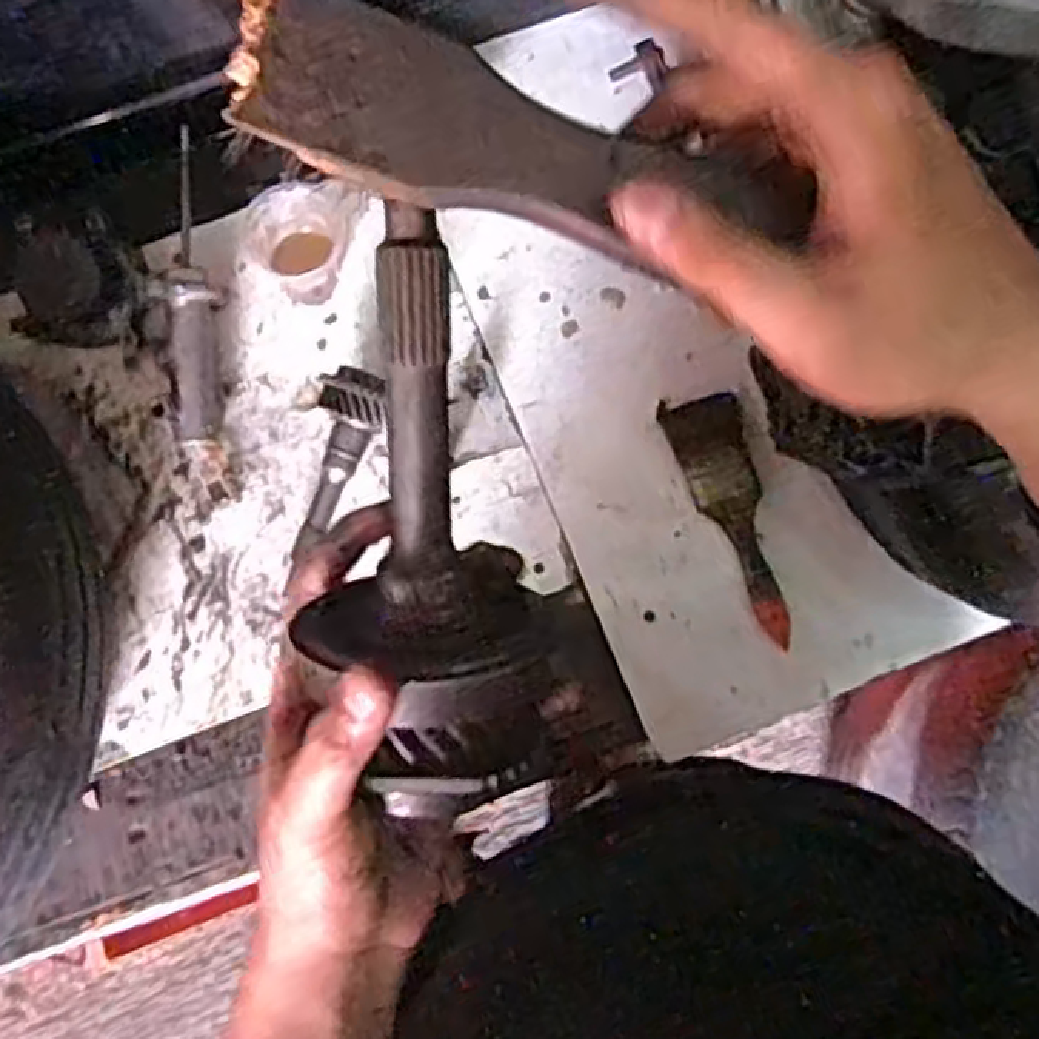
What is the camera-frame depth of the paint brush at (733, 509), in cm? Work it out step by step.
Edge pixels: (680, 403), (789, 648)
Physical size across the view ≈ 19.0 cm
Size in the image = √((789 − 680)² + (648 − 403)²) = 268 px
Focal length ≈ 1070 px
Distance from the camera = focal length × physical size ÷ size in the image = 1070 × 19.0 ÷ 268 = 75.9 cm
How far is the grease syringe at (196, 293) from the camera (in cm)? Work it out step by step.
Edge pixels: (179, 131), (237, 493)
Physical size across the view ≈ 26.5 cm
Size in the image = √((237 − 179)² + (493 − 131)²) = 367 px
Distance from the camera = focal length × physical size ÷ size in the image = 1070 × 26.5 ÷ 367 = 77.3 cm
